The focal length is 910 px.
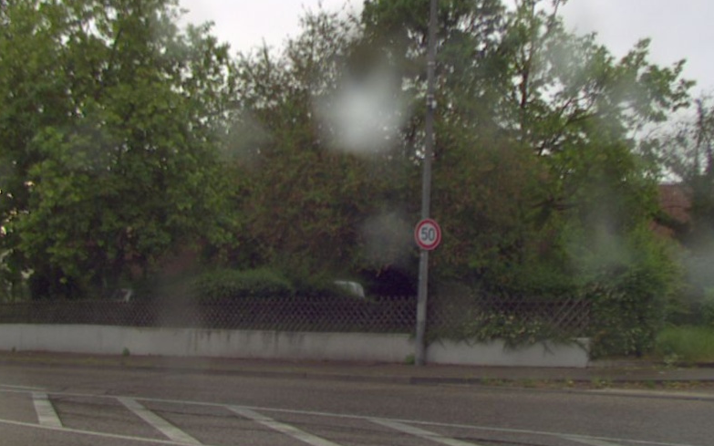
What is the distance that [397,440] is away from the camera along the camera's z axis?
31.1 ft

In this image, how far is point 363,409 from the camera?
12.4m

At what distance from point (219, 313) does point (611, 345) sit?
36.8 ft

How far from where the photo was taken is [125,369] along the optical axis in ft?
65.6

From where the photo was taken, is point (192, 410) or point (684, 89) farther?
point (684, 89)

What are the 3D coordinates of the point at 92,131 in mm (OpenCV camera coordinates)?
(-7316, -2439, 24747)

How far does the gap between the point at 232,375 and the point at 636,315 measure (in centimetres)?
767

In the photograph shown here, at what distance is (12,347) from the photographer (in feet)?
88.0

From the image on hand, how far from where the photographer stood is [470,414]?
38.5 feet

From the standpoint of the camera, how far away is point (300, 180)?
19603mm

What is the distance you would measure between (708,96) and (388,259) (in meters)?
8.43

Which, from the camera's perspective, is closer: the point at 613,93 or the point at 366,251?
the point at 366,251

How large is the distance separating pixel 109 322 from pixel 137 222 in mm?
2761

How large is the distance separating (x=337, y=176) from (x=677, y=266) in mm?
6826

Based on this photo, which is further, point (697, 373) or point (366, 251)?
point (366, 251)

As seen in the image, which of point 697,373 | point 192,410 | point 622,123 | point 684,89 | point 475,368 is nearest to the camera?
point 192,410

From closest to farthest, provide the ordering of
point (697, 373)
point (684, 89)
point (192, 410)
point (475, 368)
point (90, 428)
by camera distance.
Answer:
point (90, 428), point (192, 410), point (697, 373), point (475, 368), point (684, 89)

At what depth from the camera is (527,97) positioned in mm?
25386

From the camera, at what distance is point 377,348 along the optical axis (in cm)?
1917

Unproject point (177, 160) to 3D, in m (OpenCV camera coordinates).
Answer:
(-5.16, -1.71, 25.79)

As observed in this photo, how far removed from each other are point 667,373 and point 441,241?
4.96 metres

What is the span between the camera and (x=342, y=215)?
19.1 metres

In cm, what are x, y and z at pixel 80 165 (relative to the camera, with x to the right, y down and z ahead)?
(-748, -152, 2417)
